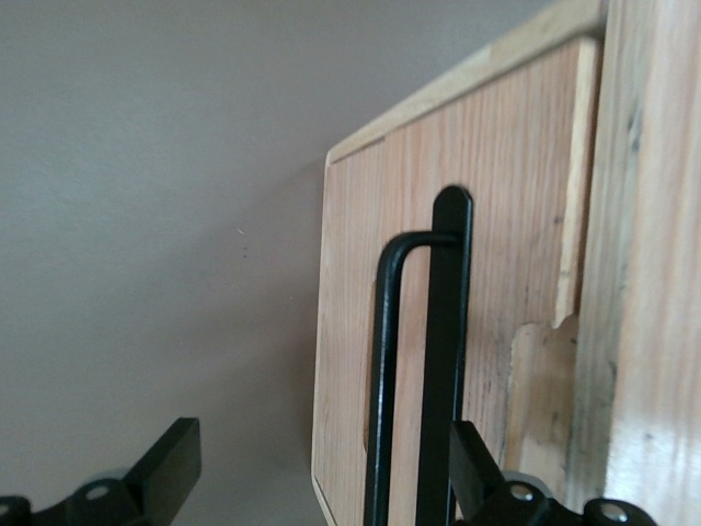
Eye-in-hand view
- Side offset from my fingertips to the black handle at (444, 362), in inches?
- 1.9 in to the right
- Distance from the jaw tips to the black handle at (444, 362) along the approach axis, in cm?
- 1.3 cm
